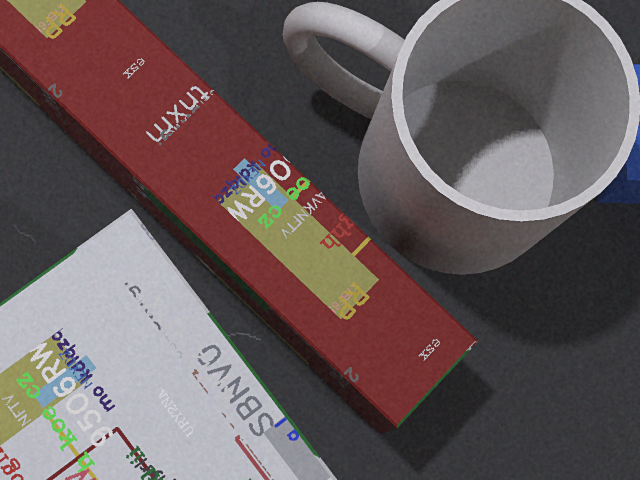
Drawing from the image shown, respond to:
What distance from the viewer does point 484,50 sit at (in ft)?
1.447

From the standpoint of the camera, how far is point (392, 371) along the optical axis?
0.413 meters

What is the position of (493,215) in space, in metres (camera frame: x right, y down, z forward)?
(0.047, -0.007, 0.375)

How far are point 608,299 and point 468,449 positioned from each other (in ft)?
0.232

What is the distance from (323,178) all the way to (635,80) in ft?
0.403

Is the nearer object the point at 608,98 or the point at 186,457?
the point at 186,457

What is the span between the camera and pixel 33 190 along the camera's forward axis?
460mm

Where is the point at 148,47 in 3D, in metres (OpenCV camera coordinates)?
(-0.053, -0.060, 0.426)

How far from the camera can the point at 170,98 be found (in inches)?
16.68

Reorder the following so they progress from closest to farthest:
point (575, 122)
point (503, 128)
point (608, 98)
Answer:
point (608, 98) < point (575, 122) < point (503, 128)

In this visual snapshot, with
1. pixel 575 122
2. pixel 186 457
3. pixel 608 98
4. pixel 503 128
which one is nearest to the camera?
pixel 186 457

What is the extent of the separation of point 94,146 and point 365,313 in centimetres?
10.2

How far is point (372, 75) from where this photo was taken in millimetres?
476

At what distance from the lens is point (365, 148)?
0.447m

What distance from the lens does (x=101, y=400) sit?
0.295m

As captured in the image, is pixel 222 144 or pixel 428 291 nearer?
pixel 222 144

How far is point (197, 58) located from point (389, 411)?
144 millimetres

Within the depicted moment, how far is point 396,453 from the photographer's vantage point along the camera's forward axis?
0.453 m

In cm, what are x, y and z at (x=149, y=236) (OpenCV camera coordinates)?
(-3.8, -0.1, 30.2)

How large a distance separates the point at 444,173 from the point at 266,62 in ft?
0.238

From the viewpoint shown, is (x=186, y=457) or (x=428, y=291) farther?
(x=428, y=291)

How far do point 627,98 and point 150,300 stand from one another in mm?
160

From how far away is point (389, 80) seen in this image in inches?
15.43
